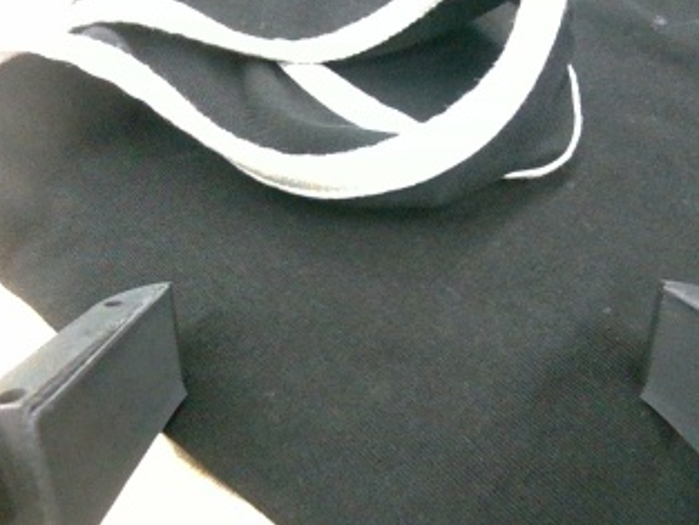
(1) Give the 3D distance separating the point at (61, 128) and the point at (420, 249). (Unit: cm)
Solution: ~10.3 centimeters
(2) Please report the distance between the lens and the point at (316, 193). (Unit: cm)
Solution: That's 11.8 centimeters.
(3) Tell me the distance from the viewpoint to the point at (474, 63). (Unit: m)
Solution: That's 0.157 meters.
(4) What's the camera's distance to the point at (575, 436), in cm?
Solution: It's 8.9 centimeters away.
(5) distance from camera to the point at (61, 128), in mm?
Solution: The camera is 135 millimeters from the point at (61, 128).
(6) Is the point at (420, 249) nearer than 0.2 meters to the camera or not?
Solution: yes
